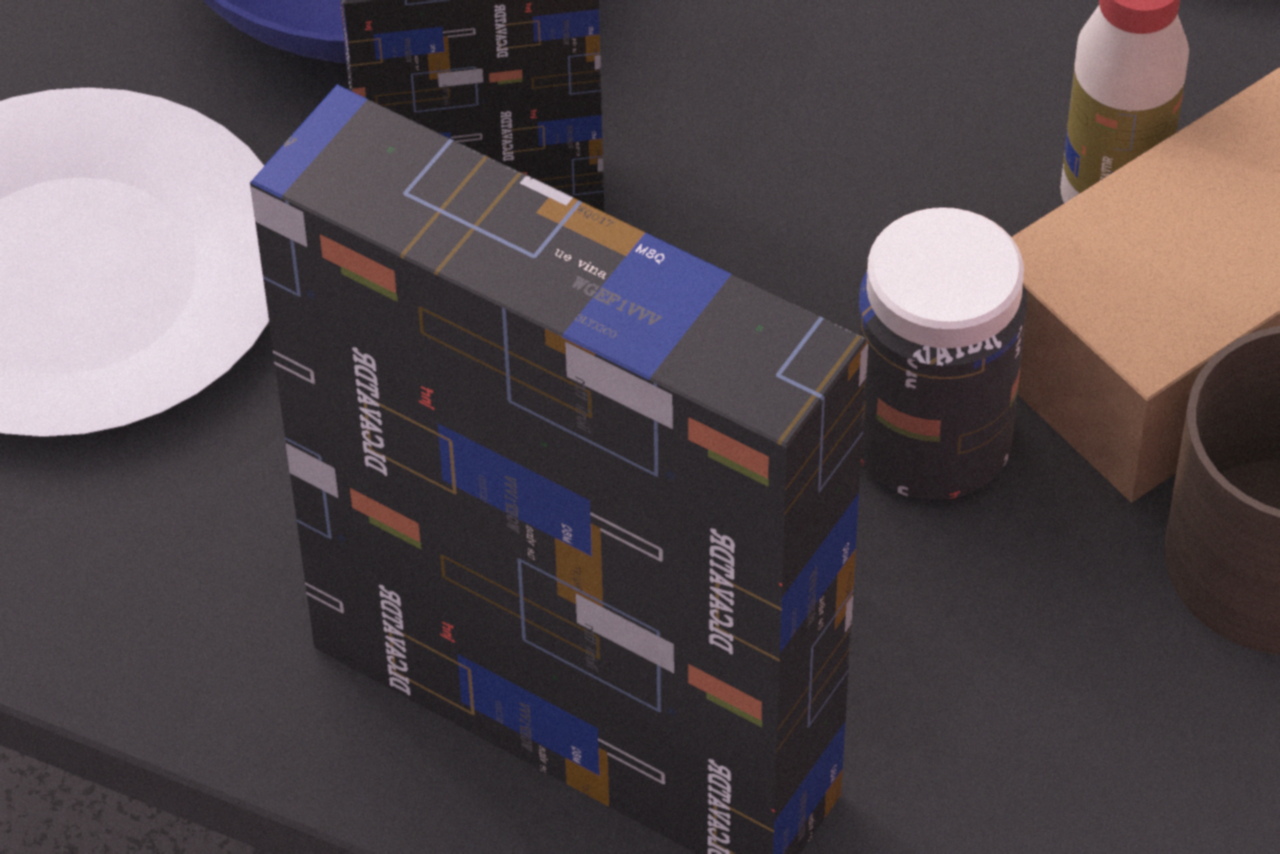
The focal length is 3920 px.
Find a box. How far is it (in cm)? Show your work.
Pixel: (565, 478)
Edges: (273, 352), (850, 629)
Apparent size = √((850 - 273)² + (629 - 352)²) = 640 px
Actual size ≈ 21.2 cm
Distance from the camera = focal length · actual size / apparent size = 3920 · 21.2 / 640 = 129.8 cm
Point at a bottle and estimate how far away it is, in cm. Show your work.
Pixel: (1123, 88)
Edges: (1071, 95), (1180, 108)
Apparent size = √((1180 - 1071)² + (108 - 95)²) = 110 px
Actual size ≈ 4.2 cm
Distance from the camera = focal length · actual size / apparent size = 3920 · 4.2 / 110 = 149.7 cm
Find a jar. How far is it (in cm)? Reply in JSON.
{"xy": [941, 352], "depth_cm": 140.3}
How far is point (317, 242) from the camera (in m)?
1.230
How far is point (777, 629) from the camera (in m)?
1.242
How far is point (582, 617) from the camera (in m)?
1.308
